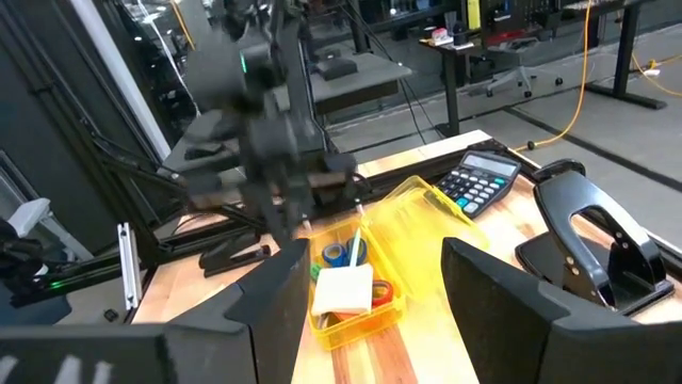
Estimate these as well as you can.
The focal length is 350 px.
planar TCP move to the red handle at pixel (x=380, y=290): 1.4 inches right / 9.3 inches down.
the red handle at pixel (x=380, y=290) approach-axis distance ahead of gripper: 11.7 inches.
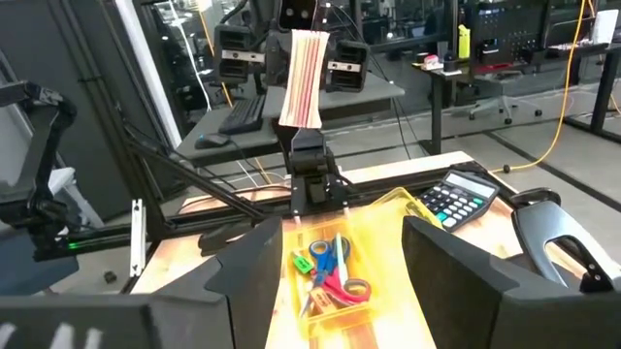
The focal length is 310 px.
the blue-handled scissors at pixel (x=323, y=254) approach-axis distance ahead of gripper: 14.2 inches.
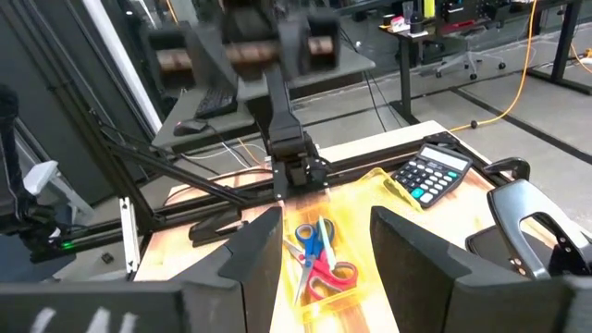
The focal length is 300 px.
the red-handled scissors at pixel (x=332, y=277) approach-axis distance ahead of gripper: 10.9 inches.
